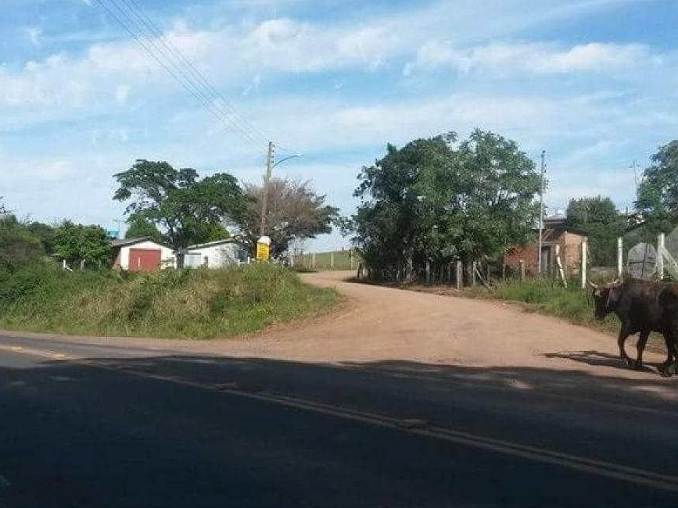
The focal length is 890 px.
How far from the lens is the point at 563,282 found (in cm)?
2841

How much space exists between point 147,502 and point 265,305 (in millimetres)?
24302

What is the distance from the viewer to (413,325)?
25637mm

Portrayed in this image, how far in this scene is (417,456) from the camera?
8012 millimetres

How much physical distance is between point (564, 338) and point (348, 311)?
1018 cm

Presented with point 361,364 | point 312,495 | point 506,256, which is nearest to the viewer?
point 312,495

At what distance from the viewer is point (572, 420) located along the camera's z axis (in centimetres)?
1009

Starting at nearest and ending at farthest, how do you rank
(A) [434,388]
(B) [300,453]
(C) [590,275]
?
(B) [300,453] → (A) [434,388] → (C) [590,275]

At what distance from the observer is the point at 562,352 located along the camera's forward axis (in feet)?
63.5

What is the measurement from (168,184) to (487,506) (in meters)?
64.8

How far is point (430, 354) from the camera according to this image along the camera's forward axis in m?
20.5

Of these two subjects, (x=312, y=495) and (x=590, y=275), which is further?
(x=590, y=275)

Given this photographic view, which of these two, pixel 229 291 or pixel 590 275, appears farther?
pixel 229 291

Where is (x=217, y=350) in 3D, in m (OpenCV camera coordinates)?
(-3.21, 2.54, 23.30)

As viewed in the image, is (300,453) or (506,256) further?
(506,256)

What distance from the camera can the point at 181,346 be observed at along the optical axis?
25.4 meters

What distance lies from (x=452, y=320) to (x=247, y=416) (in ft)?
52.7

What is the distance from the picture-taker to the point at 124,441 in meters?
9.07

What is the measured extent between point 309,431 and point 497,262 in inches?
1320

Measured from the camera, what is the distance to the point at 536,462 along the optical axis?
774 cm

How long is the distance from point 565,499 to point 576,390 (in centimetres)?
707

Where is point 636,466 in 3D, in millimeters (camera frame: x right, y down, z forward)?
(2544, 1817, 7591)

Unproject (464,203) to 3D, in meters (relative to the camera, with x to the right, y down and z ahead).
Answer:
(5.94, -2.39, 42.06)
